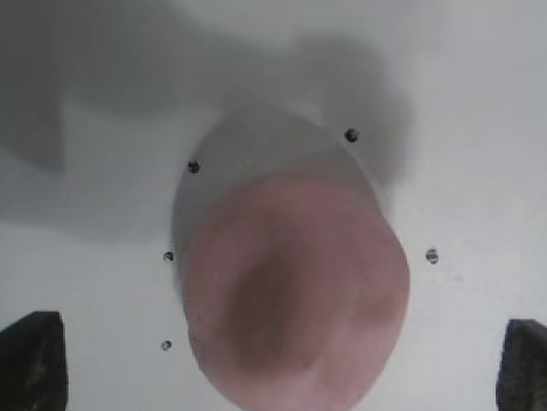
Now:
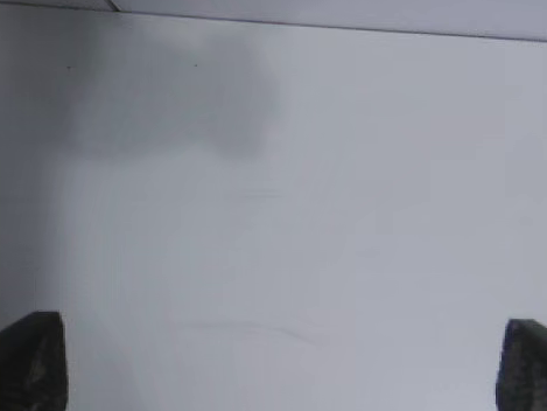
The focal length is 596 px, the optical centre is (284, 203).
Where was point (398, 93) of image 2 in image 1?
out of view
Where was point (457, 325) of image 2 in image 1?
out of view
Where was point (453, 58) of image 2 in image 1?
out of view
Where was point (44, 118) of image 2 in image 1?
out of view
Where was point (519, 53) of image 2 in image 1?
out of view
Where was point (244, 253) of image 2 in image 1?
out of view
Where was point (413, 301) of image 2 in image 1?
out of view
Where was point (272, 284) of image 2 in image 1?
out of view
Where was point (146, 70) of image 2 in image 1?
out of view
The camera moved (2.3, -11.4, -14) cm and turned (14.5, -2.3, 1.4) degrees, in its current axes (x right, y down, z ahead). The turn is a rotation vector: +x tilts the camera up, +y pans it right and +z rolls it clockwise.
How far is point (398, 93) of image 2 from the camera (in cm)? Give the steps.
In image 1: out of view, so can't triangulate
Estimated depth ≈ 33.7 cm
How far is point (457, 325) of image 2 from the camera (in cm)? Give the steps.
In image 1: out of view, so can't triangulate
Estimated depth ≈ 32.6 cm
